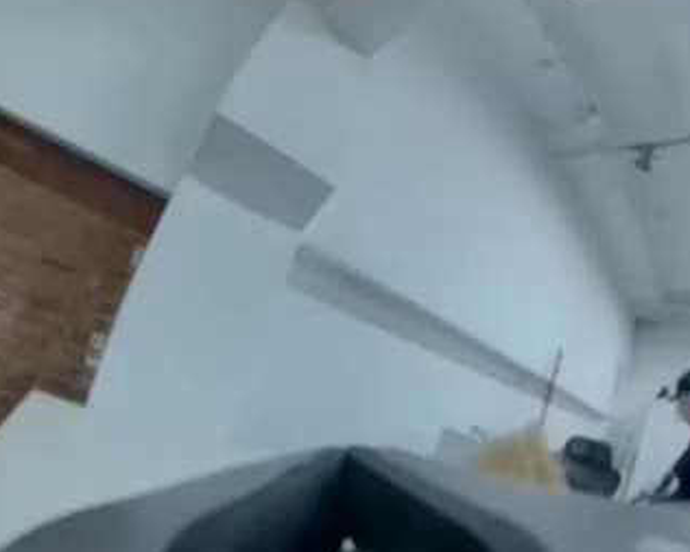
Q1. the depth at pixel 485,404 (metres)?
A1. 1.955m

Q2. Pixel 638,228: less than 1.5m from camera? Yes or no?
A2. no

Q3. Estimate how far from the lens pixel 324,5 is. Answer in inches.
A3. 45.8in

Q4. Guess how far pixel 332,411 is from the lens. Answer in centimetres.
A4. 131.8cm

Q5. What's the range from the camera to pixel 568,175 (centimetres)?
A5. 243.6cm

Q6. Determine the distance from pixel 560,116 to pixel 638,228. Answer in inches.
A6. 64.5in

